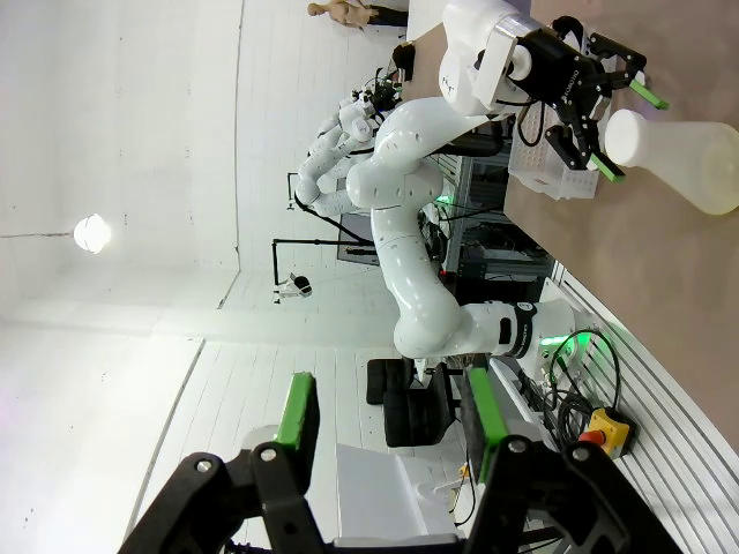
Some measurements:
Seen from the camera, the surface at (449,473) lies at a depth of 258.8 centimetres.
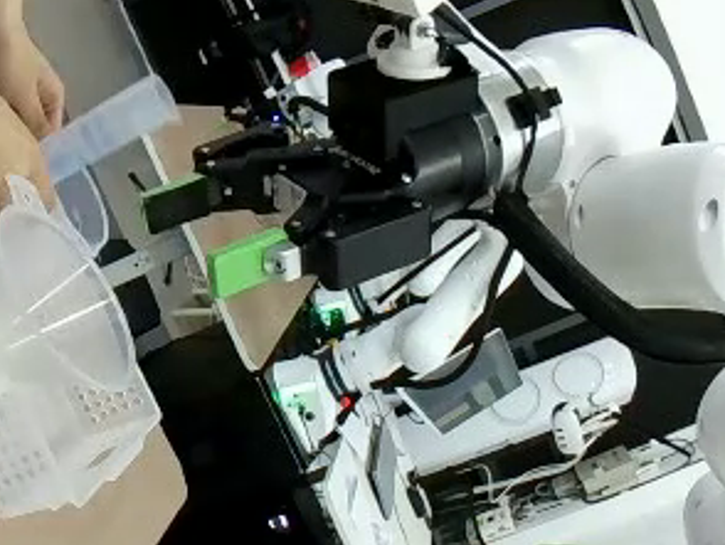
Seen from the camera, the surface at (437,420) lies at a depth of 290.6 centimetres.
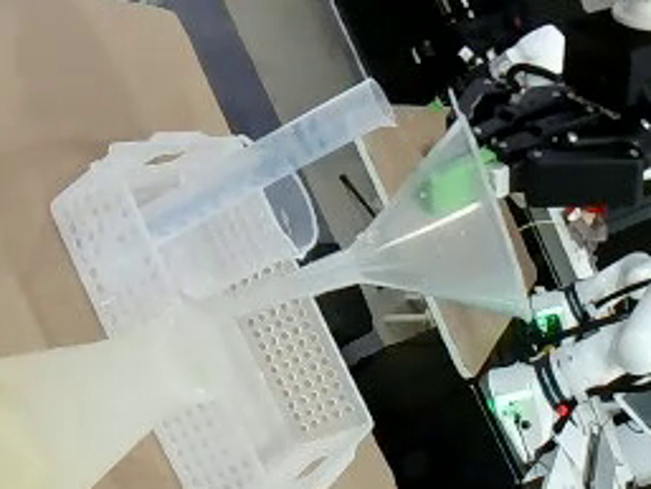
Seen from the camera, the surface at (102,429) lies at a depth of 36.1 centimetres.
